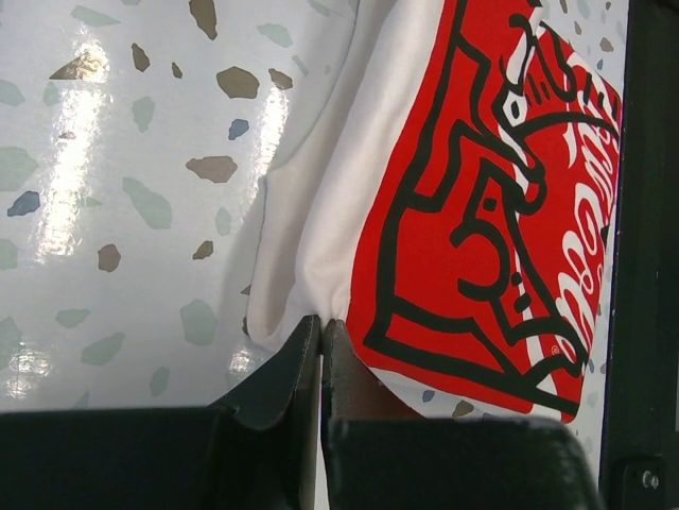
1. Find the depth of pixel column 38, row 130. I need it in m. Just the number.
0.146
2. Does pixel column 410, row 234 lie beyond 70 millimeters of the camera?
Yes.
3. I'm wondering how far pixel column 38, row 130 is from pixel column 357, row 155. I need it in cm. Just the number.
11.5
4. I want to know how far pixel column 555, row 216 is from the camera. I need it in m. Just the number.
0.222
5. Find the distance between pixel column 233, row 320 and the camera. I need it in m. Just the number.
0.180
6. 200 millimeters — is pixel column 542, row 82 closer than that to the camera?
No.
